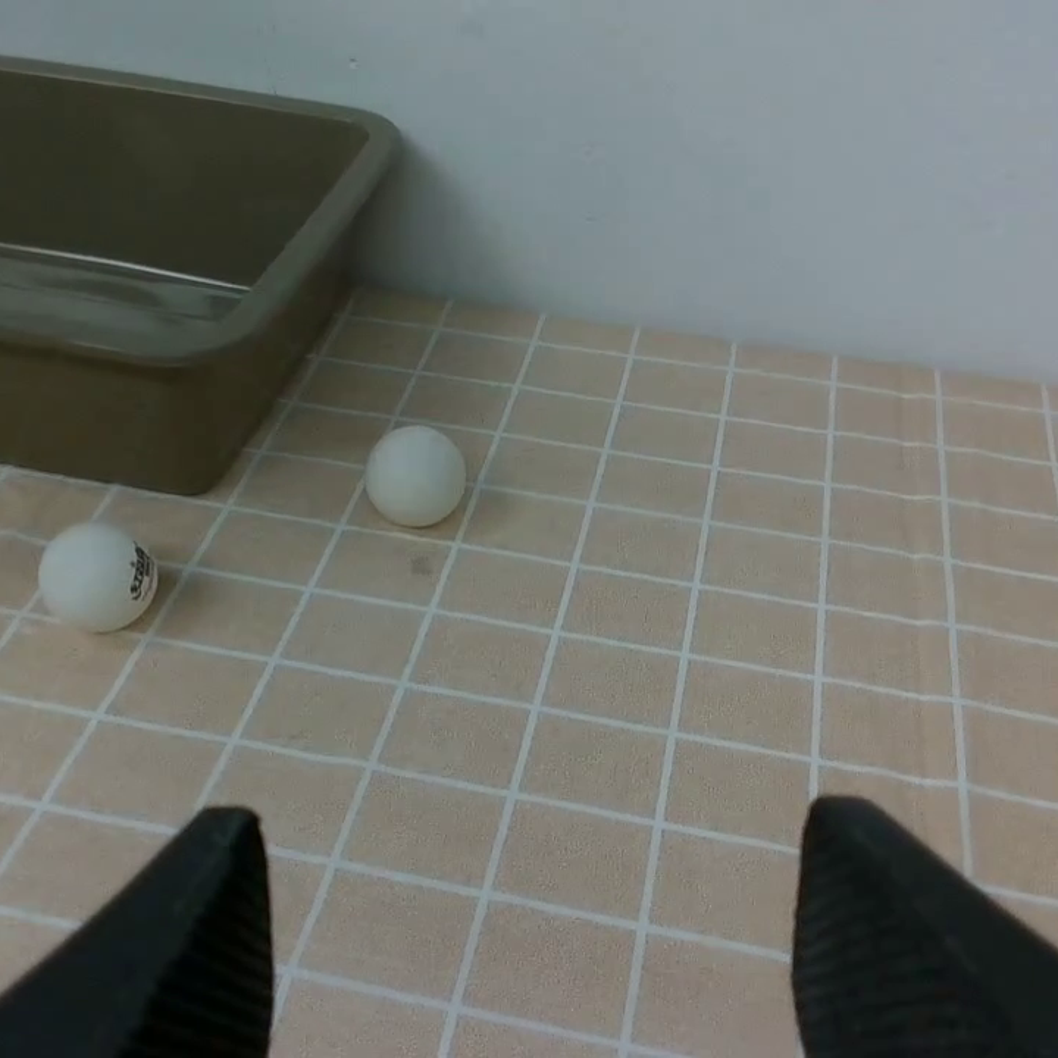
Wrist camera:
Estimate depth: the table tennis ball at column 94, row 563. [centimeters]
Estimated at 46.2 cm.
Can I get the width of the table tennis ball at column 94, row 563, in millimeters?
Probably around 39 mm.
